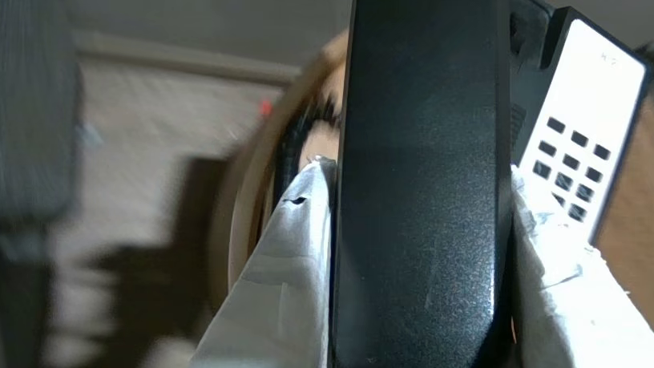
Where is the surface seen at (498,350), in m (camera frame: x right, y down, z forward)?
(0.029, 0.028, 0.084)

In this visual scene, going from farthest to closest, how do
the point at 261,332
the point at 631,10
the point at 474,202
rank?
the point at 631,10, the point at 474,202, the point at 261,332

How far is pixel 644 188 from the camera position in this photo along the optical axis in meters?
0.464

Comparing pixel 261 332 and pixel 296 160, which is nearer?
pixel 261 332

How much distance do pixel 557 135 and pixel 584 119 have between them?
2.8 centimetres

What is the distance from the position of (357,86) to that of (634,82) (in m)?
0.365

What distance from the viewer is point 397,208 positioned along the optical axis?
0.094m

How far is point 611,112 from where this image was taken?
0.377m

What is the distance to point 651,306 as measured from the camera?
17.50 inches

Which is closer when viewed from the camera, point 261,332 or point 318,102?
point 261,332

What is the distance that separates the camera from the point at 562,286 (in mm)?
75

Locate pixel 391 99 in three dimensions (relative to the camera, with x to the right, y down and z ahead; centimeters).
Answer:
(1.3, -1.6, 10.2)

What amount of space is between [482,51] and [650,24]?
679 millimetres

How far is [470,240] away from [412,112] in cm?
2.7

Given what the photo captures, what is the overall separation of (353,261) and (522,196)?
34mm

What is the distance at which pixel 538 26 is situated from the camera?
355mm

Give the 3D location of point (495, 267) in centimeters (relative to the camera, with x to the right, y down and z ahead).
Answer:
(3.0, 1.5, 8.8)

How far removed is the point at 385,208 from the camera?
0.310 ft

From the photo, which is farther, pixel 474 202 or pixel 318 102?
pixel 318 102

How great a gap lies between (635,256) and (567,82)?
0.194 m

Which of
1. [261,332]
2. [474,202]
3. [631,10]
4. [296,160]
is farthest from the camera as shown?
[631,10]

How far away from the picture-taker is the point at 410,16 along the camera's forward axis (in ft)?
0.351

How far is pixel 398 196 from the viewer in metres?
0.095
